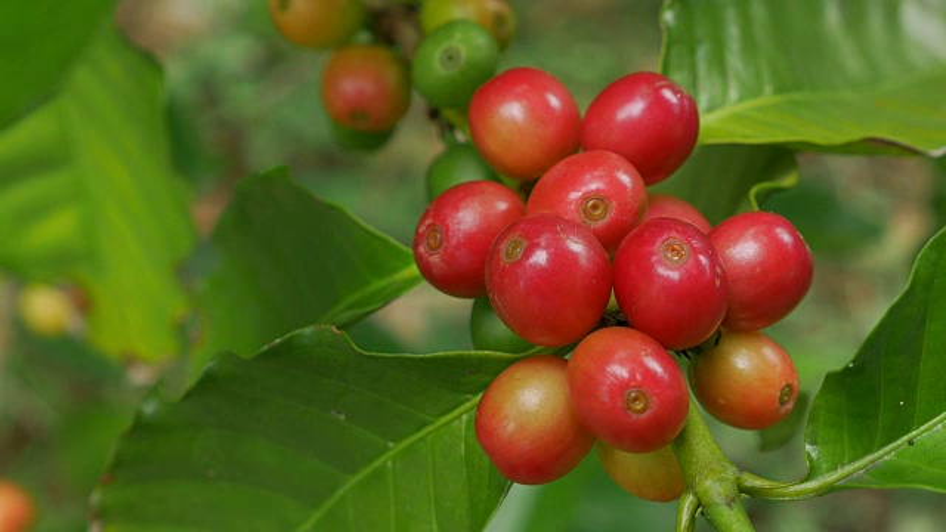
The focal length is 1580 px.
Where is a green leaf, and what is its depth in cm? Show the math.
Location: (293, 266)
Edge pixels: (201, 290), (402, 246)
Apparent size = √((402 − 201)² + (290 − 246)²) = 206 px
True size ≈ 2.8 cm
Depth = focal length × true size / apparent size = 1580 × 2.8 / 206 = 21.5 cm
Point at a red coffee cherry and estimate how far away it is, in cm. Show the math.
Location: (549, 280)
Edge pixels: (519, 219), (577, 340)
Apparent size = √((577 − 519)² + (340 − 219)²) = 134 px
True size ≈ 1.5 cm
Depth = focal length × true size / apparent size = 1580 × 1.5 / 134 = 17.7 cm
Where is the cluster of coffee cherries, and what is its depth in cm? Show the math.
Location: (609, 281)
Edge pixels: (512, 71), (680, 491)
Apparent size = √((680 − 512)² + (491 − 71)²) = 452 px
True size ≈ 5.1 cm
Depth = focal length × true size / apparent size = 1580 × 5.1 / 452 = 17.8 cm
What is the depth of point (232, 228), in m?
0.223
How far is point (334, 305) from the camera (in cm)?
21.7
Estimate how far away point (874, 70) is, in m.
0.237
